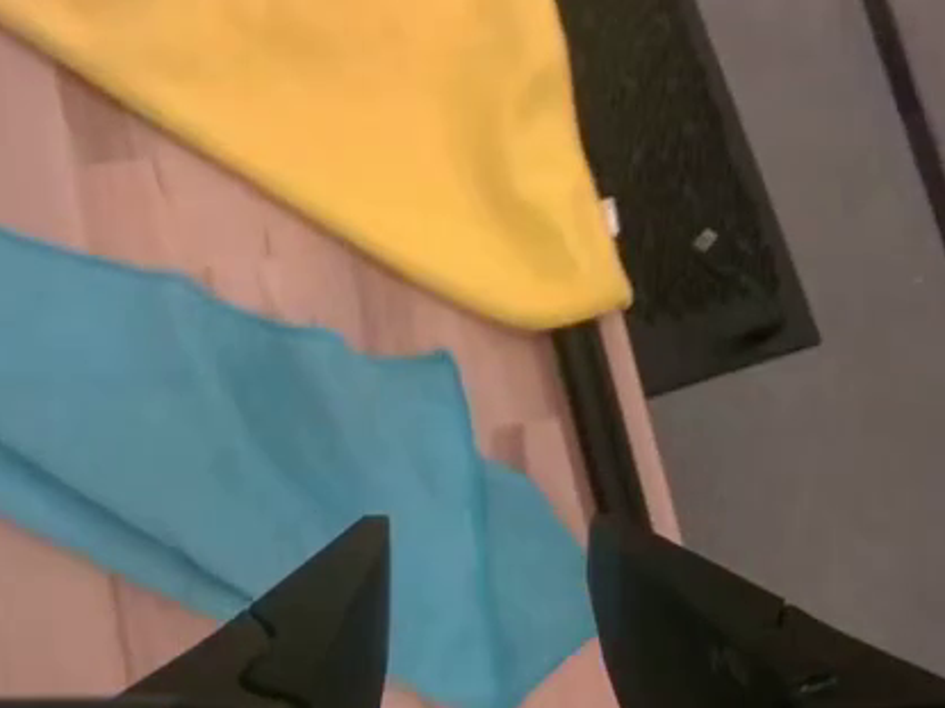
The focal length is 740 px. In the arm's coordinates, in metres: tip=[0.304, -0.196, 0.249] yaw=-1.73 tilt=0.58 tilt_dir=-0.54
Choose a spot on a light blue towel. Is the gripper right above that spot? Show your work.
Light blue towel: at (171, 429)
Where the gripper would land: (315, 541)
Offset right in the picture: about -0.069 m
Offset up in the picture: about 0.053 m
Picture right, in the arm's axes = (cos(yaw), sin(yaw)) = (cos(-1.73), sin(-1.73)) = (-0.159, -0.987)
Picture up, in the arm's axes = (-sin(yaw), cos(yaw)) = (0.987, -0.159)
Move = offset right * picture right + offset up * picture up = -0.069 * (-0.159, -0.987) + 0.053 * (0.987, -0.159) = (0.063, 0.060) m
Target = tip + move = (0.304, -0.196) + (0.063, 0.060) = (0.367, -0.136) m
Distance to move = sqrt(0.063^2 + 0.060^2) = 0.087 m
Lined up (within 0.02 m)? 0.087 >= 0.02, so no
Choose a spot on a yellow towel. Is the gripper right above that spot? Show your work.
Yellow towel: at (383, 105)
Where the gripper would land: (315, 541)
Offset right in the picture: about 0.030 m
Offset up in the picture: about 0.230 m
Picture right, in the arm's axes = (cos(yaw), sin(yaw)) = (cos(-1.73), sin(-1.73)) = (-0.159, -0.987)
Picture up, in the arm's axes = (-sin(yaw), cos(yaw)) = (0.987, -0.159)
Move = offset right * picture right + offset up * picture up = 0.030 * (-0.159, -0.987) + 0.230 * (0.987, -0.159) = (0.222, -0.066) m
Target = tip + move = (0.304, -0.196) + (0.222, -0.066) = (0.526, -0.262) m
Distance to move = sqrt(0.222^2 + (-0.066)^2) = 0.232 m
Lined up (within 0.02 m)? 0.232 >= 0.02, so no
